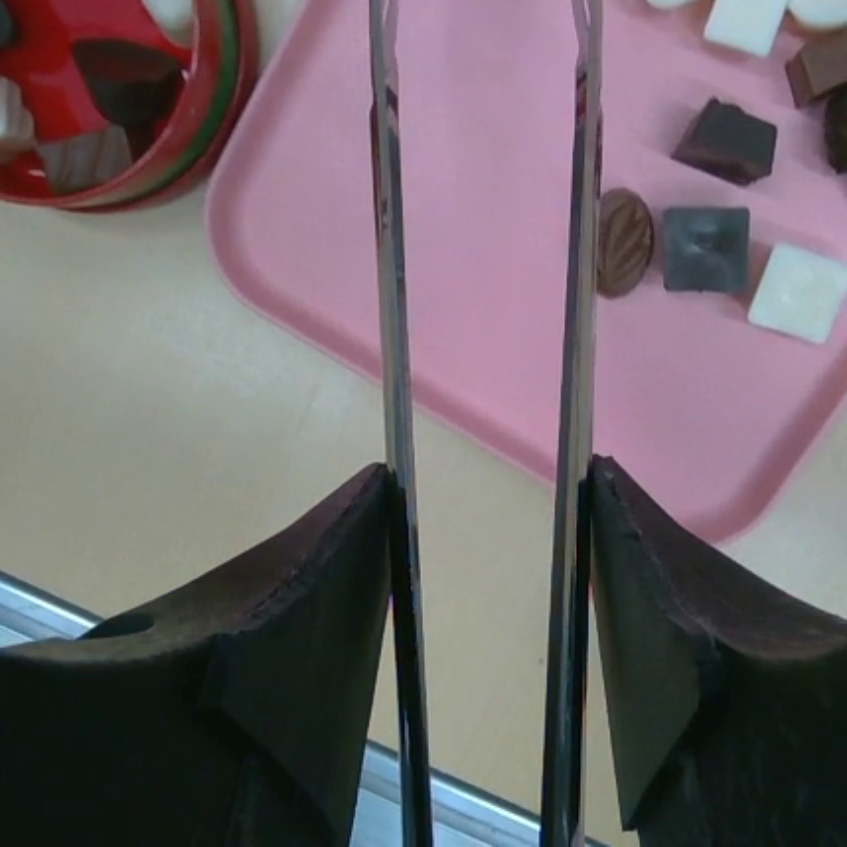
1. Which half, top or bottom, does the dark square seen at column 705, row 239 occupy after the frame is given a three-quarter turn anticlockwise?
bottom
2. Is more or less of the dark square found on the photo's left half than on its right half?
less
